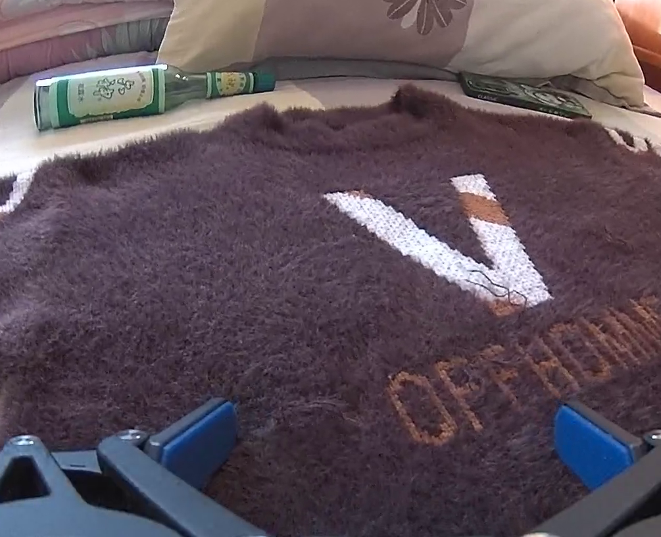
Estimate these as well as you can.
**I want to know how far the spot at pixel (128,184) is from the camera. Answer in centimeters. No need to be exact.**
28 cm

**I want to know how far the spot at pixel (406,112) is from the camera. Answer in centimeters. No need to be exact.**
38 cm

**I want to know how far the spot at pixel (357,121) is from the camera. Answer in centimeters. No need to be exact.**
36 cm

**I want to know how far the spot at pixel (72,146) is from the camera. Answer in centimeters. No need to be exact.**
35 cm

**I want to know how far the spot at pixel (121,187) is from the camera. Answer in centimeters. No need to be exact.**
28 cm

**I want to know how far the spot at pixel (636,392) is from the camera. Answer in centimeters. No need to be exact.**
16 cm

